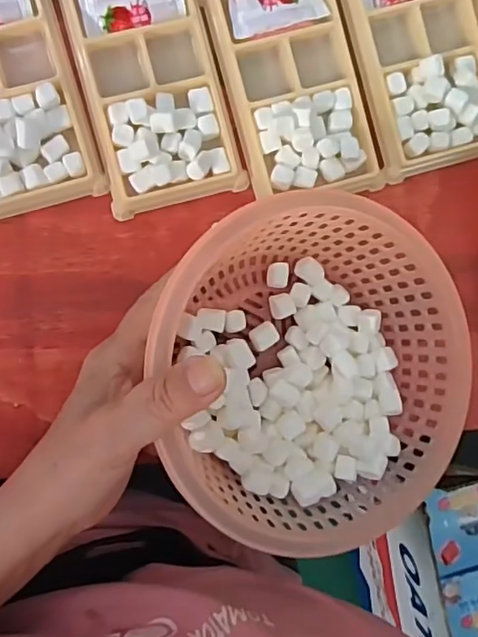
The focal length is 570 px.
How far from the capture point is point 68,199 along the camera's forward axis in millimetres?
323

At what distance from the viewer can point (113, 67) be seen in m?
0.324

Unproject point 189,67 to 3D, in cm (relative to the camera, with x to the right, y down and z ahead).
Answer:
(-2.9, -14.7, 33.0)

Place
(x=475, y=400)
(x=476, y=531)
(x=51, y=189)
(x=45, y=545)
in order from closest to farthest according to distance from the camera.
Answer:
(x=45, y=545) → (x=51, y=189) → (x=475, y=400) → (x=476, y=531)

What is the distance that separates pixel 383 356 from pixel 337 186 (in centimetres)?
10.4

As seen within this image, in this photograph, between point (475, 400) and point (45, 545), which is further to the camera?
point (475, 400)

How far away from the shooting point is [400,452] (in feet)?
1.047

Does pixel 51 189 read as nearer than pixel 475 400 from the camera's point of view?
Yes

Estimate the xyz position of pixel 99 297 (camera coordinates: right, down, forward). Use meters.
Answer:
(-0.081, -0.012, 0.327)

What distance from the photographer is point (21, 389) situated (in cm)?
32.5

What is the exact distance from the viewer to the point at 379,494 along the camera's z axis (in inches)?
11.97

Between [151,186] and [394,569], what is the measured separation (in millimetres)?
697

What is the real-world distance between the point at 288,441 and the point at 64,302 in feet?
0.495

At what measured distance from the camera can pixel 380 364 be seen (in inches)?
13.16

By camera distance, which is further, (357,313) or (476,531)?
(476,531)

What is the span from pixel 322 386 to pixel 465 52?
0.722ft

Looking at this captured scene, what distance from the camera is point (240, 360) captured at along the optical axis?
310mm

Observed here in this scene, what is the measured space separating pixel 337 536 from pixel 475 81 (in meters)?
0.268

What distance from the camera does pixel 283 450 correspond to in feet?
1.041

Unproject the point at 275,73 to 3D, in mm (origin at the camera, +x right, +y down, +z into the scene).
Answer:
(22, -146, 337)

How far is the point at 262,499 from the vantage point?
0.301 m

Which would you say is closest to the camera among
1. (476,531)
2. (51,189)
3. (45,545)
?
(45,545)
